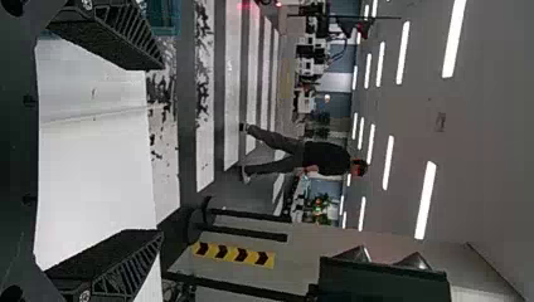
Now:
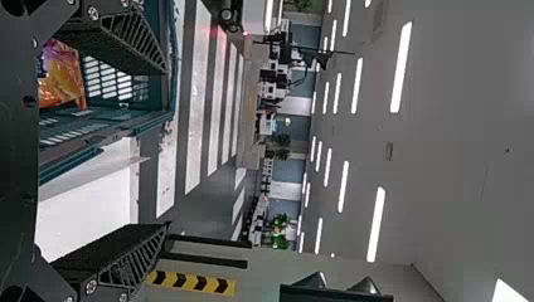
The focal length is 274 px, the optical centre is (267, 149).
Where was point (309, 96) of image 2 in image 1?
[349, 71]
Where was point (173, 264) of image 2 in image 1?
[214, 237]
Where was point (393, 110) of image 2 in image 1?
[446, 74]
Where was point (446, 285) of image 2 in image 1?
[510, 265]
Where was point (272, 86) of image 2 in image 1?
[310, 61]
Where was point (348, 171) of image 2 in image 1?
[393, 147]
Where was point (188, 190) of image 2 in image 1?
[227, 167]
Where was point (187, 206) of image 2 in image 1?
[226, 182]
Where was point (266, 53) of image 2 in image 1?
[302, 27]
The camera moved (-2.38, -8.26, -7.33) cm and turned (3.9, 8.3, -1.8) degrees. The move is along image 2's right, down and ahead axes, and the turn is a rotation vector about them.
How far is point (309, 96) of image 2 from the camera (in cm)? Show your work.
Same point in image 1: (349, 71)
Lens distortion: small
Without the rotation = (349, 71) rotated by (-3.9, -8.3, 1.8) degrees = (308, 95)
Disparity in x = 308 - 309 = -1 px, too small to triangulate
Depth by eye ~ 1340.5 cm
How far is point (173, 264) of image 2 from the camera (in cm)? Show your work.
Same point in image 1: (214, 237)
Lens distortion: small
Without the rotation = (214, 237) rotated by (-3.9, -8.3, 1.8) degrees = (166, 260)
Disparity in x = 166 - 173 = -7 px, too small to triangulate
Depth by eye ~ 256.8 cm
